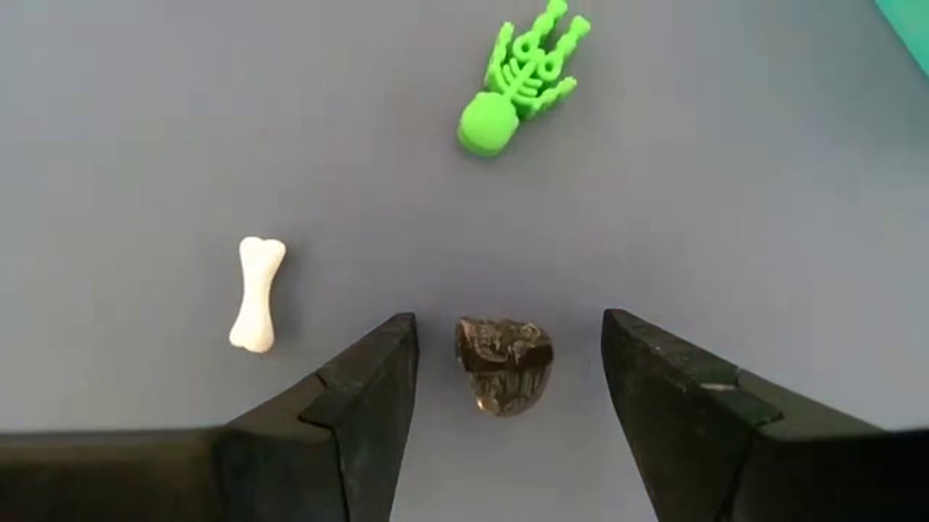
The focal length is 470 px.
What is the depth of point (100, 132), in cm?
10.0
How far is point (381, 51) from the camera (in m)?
0.102
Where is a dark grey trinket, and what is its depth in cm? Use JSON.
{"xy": [505, 361], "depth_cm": 9.8}
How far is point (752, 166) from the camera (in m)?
0.110
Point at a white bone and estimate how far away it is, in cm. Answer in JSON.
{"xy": [256, 295], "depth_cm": 10.2}
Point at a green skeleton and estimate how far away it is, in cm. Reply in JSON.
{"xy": [524, 80], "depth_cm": 9.5}
